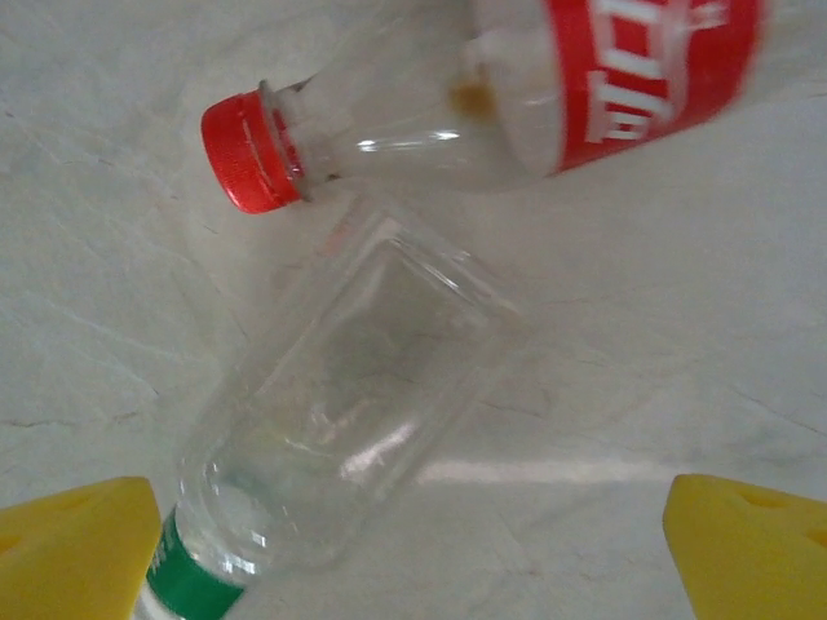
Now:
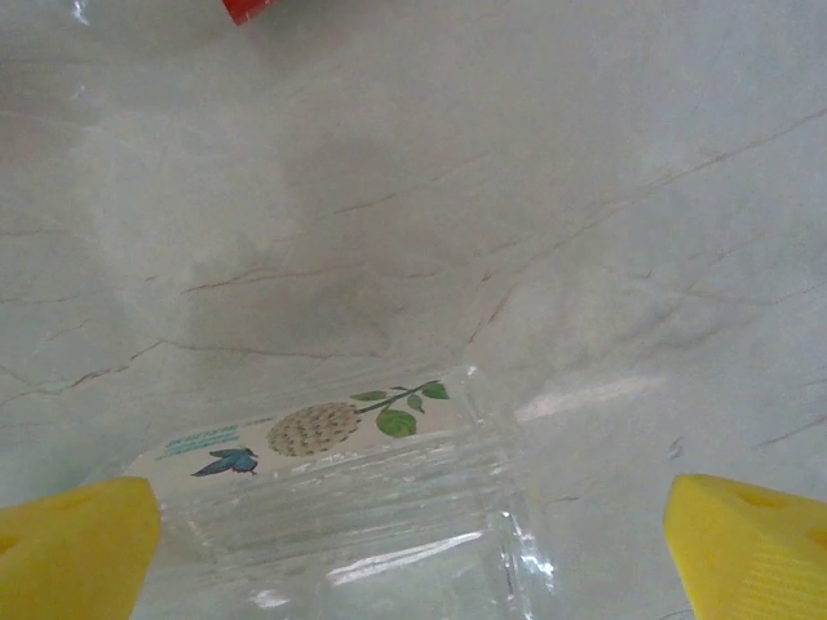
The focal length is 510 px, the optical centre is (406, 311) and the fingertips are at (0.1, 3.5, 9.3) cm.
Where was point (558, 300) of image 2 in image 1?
[687, 404]
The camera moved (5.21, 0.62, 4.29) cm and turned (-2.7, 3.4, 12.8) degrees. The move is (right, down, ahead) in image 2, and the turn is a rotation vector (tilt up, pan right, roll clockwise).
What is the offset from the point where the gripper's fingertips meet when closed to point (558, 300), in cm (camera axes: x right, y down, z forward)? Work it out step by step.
Same point in image 1: (687, 404)
Lens distortion: small
Corrected for the turn = (687, 404) rotated by (2.7, -3.4, -12.8) degrees = (658, 318)
Shift in x = 658 - 558 = 100 px
Pixels from centre = 658 - 406 = 252 px
Depth = (focal length * move right - pixels from centre * move ahead) / shift = (510 * 5.21 - 252 * 4.29) / 100 = (2657.1 - 1081.08) / 100 = 1576.02 / 100 = 15.8 cm
Right of the camera = (x - centre x) * depth / focal length = (558 - 406) * 15.8 / 510 = 4.7 cm
Down from the camera = (y - centre y) * depth / focal length = (300 - 311) * 15.8 / 510 = -0.3 cm
From the fingertips = (right, down, depth) - fingertips = (4.7, -0.3, 15.8) - (0.1, 3.5, 9.3) = (4.6, -3.8, 6.5) cm
If I closed now, would that point be between the fingertips? no
